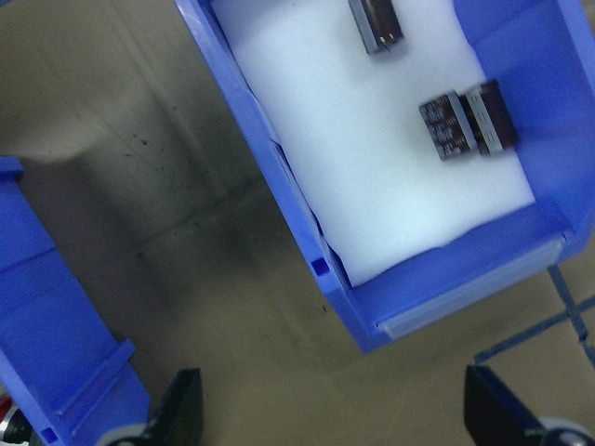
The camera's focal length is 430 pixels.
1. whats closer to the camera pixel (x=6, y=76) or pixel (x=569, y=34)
pixel (x=569, y=34)
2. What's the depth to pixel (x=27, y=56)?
36.5cm
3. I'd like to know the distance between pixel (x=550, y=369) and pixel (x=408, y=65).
31.5cm
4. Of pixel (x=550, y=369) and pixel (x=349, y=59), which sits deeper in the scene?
pixel (x=550, y=369)
